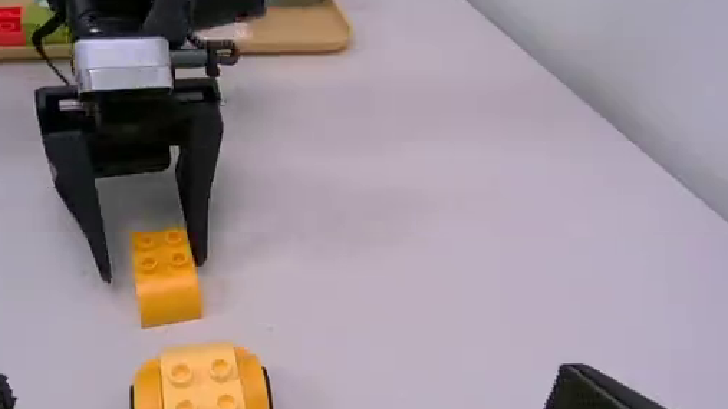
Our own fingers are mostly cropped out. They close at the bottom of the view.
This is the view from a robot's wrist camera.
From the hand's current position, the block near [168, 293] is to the left.
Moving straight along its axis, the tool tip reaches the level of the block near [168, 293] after 166 millimeters.
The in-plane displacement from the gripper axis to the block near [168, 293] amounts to 59 millimeters to the left and 99 millimeters down.
